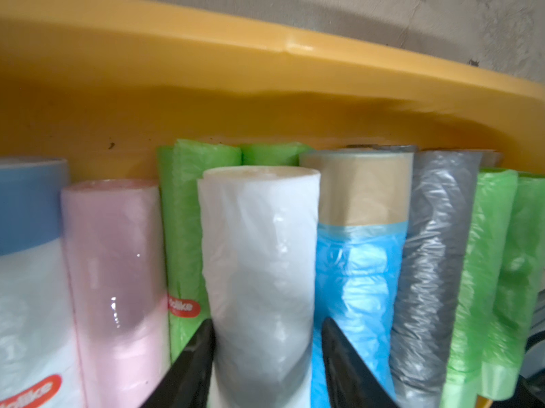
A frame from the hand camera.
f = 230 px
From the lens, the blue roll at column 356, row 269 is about 0.090 m away.
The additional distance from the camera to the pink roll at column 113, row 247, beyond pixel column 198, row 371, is 0.022 m.
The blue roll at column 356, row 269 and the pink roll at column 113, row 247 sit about 0.099 m from each other.
